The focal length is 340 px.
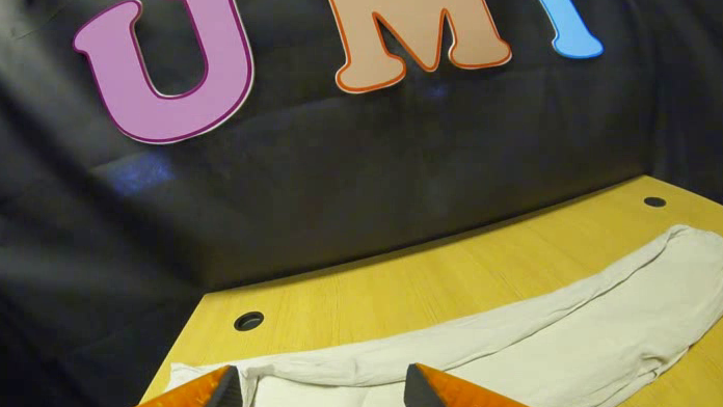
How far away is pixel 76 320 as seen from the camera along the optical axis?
442 mm

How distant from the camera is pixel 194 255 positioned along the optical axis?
51.4 cm

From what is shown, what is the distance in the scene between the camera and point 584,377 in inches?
8.39

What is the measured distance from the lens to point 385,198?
1.786 ft

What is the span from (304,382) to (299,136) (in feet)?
1.229

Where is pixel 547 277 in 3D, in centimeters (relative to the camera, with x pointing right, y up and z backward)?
(26.6, -11.1, -40.5)

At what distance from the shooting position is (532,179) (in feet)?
1.893

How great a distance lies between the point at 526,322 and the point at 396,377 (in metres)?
0.162

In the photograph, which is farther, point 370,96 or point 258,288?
point 258,288

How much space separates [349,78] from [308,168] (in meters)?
0.167

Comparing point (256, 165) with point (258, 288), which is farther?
point (258, 288)

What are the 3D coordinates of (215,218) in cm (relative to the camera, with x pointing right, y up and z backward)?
(-23.3, -2.5, -49.7)

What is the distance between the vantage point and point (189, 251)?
508mm

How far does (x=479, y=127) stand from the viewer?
0.521 metres

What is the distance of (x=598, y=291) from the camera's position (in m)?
0.320

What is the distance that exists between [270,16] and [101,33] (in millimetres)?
273

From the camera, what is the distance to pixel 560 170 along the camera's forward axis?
1.906ft

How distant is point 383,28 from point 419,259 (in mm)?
425

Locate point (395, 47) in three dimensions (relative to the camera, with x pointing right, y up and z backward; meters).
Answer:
(0.057, 0.265, -0.447)

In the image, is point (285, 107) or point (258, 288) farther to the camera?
point (258, 288)

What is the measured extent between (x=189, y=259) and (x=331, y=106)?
37.5 centimetres
